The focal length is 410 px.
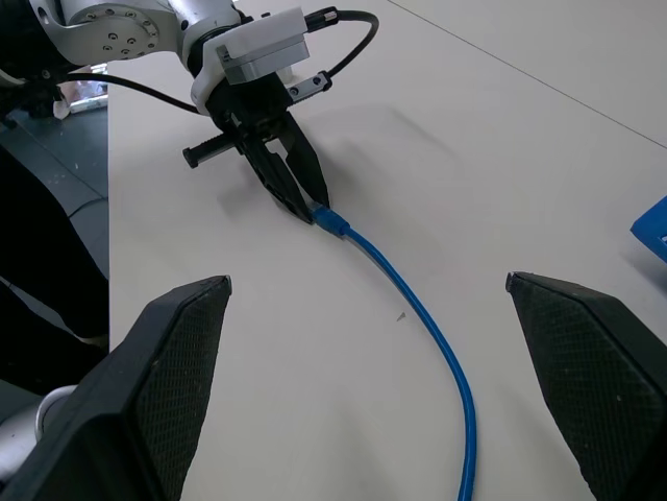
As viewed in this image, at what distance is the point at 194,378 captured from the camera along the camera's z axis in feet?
0.25

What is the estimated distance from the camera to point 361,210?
291mm

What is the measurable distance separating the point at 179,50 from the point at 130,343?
295 mm

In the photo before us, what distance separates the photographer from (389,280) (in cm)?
24.9

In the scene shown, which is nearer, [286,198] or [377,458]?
[377,458]

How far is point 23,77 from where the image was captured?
0.28 m

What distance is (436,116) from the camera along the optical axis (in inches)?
13.78

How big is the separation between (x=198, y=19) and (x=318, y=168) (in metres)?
0.13

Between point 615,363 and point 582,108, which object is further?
point 582,108

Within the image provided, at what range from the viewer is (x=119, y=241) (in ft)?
1.01

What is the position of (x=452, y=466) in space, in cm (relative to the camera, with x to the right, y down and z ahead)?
(5.3, 9.3, 17.6)

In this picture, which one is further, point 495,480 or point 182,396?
point 495,480

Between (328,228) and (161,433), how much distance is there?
8.51 inches

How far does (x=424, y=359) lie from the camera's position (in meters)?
0.21

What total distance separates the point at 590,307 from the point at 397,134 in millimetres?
289

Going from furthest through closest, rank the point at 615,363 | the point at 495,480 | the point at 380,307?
the point at 380,307
the point at 495,480
the point at 615,363

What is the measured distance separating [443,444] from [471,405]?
2.2cm

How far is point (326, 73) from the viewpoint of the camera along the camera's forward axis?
1.033 feet

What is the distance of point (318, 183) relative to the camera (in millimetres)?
290

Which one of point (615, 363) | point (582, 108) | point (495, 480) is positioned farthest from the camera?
point (582, 108)

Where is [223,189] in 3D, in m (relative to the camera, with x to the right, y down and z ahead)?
(-0.085, -0.048, 0.329)

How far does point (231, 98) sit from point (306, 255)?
113mm

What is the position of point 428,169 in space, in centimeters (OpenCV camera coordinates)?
(7.5, -6.0, 30.8)
